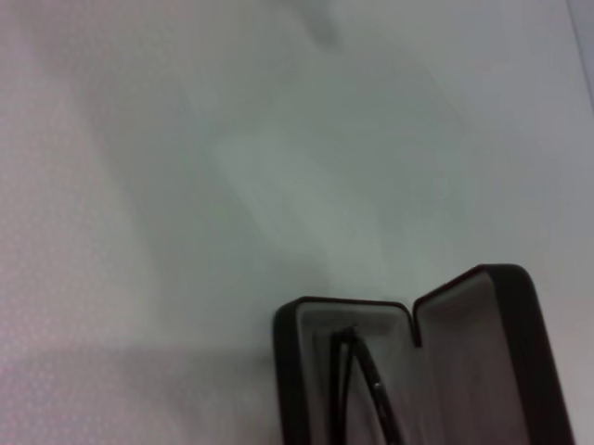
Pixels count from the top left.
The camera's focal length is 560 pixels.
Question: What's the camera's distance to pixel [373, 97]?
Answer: 299 millimetres

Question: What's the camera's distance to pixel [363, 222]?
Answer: 263 millimetres

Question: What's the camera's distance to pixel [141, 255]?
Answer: 192 millimetres

